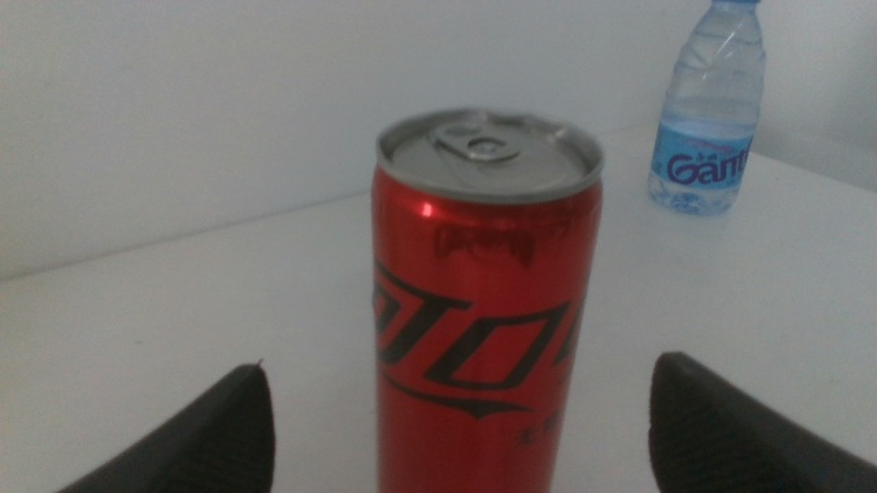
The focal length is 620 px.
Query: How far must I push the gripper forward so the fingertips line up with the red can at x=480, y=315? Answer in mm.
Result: 45
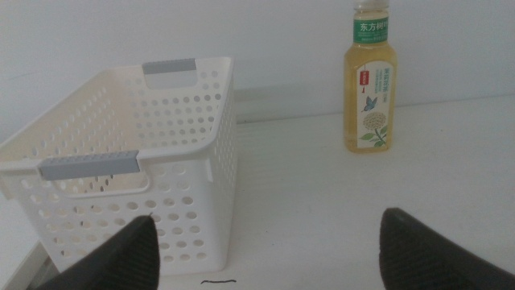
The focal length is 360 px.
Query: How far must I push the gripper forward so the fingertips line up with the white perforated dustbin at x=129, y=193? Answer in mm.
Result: 150
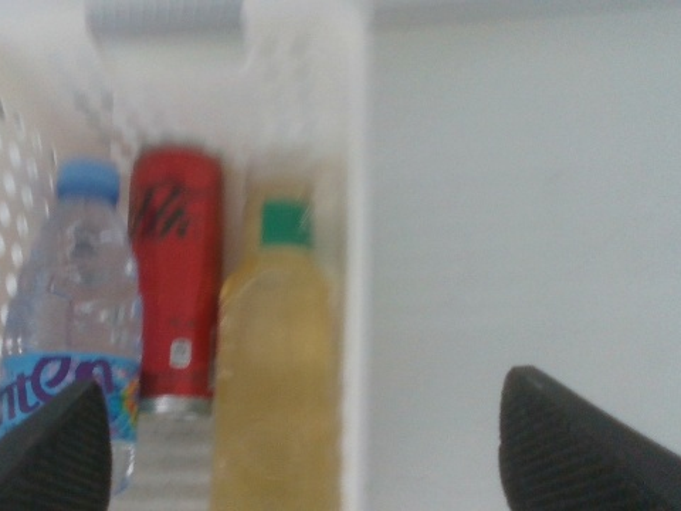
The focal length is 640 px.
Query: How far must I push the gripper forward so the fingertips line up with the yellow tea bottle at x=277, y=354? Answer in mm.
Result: 155
